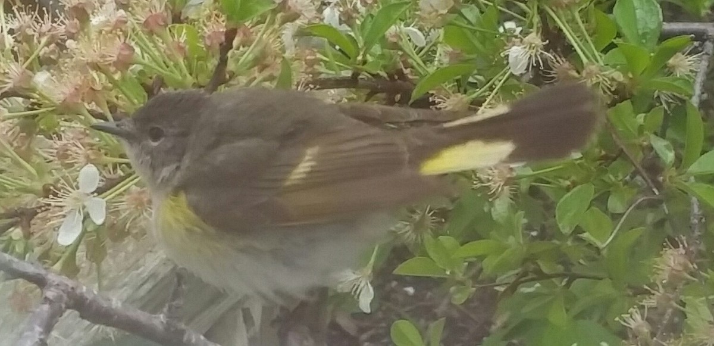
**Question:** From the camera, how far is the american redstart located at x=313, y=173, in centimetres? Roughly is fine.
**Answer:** 31 centimeters

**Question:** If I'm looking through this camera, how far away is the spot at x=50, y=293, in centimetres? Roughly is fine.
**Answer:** 27 centimeters

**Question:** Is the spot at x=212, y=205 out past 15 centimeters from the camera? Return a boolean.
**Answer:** True

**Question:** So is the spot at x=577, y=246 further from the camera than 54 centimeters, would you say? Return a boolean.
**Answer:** False

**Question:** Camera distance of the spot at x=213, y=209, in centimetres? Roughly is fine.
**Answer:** 31 centimeters

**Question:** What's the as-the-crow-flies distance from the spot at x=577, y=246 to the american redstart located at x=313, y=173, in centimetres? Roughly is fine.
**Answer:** 6 centimeters

